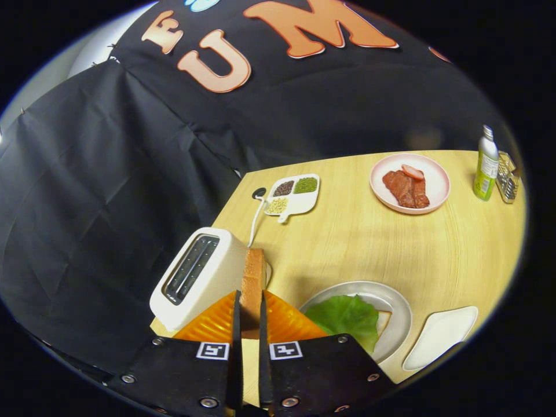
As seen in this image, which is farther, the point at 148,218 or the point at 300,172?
the point at 148,218

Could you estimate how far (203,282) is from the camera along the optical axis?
0.229m

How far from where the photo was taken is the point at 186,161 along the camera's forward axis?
89.2cm

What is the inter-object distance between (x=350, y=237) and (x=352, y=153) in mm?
418

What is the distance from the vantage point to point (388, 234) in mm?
329

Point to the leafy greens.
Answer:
(345,317)

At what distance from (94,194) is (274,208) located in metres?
0.810

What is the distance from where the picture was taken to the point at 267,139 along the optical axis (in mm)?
820

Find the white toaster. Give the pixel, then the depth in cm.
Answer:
(199, 275), 23.9 cm

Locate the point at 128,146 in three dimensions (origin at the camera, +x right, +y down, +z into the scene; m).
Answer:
(-0.703, -0.361, 0.665)

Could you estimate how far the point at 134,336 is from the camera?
553 millimetres

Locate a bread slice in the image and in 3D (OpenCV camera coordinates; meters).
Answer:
[383,319], at (0.167, 0.184, 0.203)

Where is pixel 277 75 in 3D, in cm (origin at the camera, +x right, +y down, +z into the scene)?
(1.9, -50.1, 47.4)

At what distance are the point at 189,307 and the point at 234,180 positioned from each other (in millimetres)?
940

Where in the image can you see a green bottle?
(486, 165)

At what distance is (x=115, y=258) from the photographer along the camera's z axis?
61.1cm

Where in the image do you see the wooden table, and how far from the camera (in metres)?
(367, 243), 0.339 metres

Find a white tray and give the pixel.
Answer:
(439, 336)

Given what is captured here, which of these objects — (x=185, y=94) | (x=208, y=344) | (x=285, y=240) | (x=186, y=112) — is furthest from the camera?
(x=186, y=112)

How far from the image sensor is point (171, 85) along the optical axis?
625mm

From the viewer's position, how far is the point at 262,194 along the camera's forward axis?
2.049 feet

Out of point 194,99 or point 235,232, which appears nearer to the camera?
point 235,232

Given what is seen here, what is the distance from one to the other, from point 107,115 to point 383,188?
1205 mm
